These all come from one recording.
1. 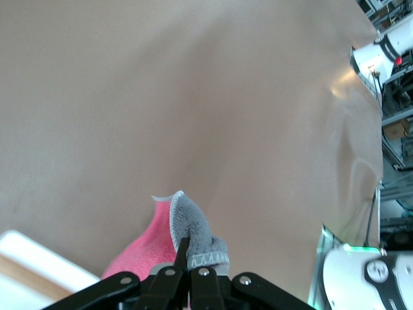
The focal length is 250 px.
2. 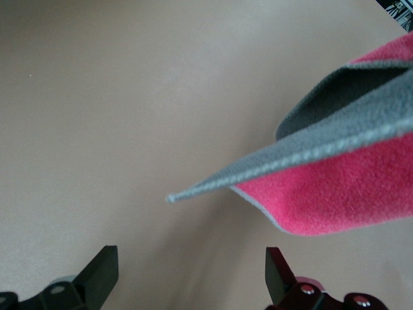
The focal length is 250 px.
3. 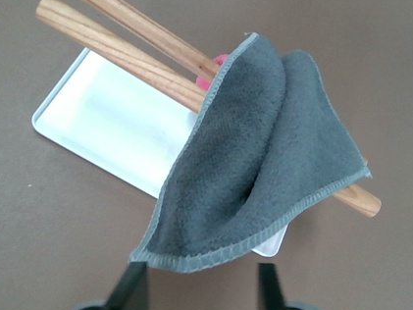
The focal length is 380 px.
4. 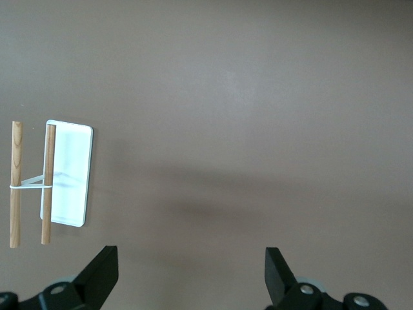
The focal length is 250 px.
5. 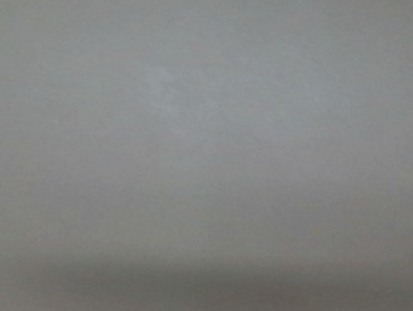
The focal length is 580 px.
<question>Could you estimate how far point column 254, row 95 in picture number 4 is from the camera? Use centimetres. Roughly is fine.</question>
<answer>53 centimetres</answer>
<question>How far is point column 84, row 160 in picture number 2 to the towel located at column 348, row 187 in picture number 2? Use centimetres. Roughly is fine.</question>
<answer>29 centimetres</answer>
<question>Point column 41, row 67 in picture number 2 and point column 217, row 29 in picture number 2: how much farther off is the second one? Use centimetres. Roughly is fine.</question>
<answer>19 centimetres</answer>
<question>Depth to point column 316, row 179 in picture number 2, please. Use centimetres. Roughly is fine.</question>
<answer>16 centimetres</answer>
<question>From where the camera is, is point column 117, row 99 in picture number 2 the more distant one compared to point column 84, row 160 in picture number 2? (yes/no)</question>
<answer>yes</answer>
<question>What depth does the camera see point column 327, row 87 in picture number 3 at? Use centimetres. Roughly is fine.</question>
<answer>42 centimetres</answer>
